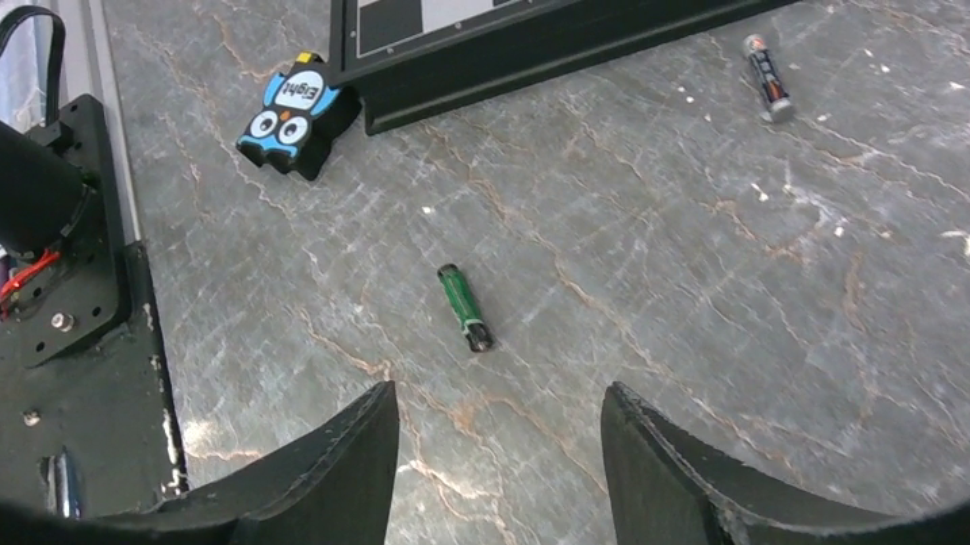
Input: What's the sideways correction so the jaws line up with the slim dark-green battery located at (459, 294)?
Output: Left by 0.019m.
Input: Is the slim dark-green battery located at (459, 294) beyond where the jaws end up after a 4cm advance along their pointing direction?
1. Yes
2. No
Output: 1. Yes
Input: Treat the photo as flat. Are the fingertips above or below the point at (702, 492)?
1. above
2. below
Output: 1. above
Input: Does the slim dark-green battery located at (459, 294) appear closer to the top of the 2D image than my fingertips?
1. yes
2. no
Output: 1. yes
